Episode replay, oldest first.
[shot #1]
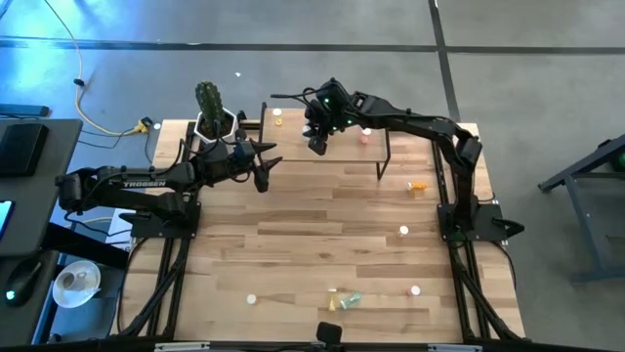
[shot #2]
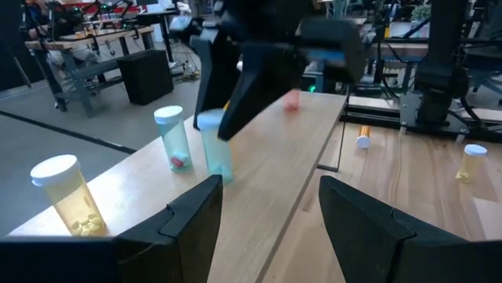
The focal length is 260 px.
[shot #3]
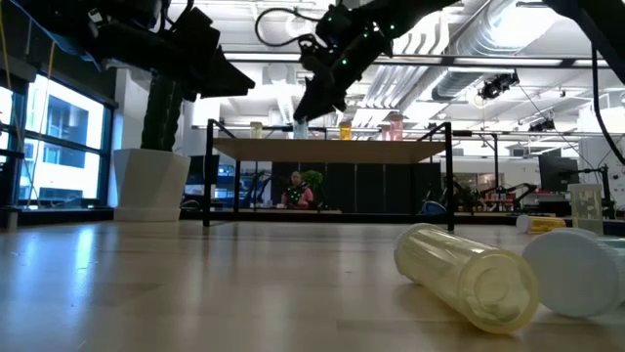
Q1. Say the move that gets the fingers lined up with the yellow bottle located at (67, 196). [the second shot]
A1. left: 5.3 inches, down: 1.4 inches

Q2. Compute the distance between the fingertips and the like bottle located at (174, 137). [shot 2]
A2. 6.4 inches

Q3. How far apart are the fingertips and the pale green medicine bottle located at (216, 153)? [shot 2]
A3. 5.0 inches

